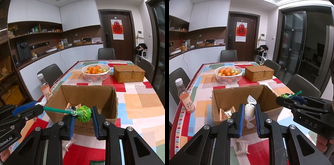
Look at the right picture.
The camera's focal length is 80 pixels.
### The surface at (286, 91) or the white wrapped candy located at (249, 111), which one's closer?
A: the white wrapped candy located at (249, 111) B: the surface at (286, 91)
A

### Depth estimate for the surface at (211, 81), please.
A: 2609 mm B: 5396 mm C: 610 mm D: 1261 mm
C

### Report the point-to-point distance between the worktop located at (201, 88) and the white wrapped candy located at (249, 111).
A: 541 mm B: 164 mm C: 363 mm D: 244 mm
A

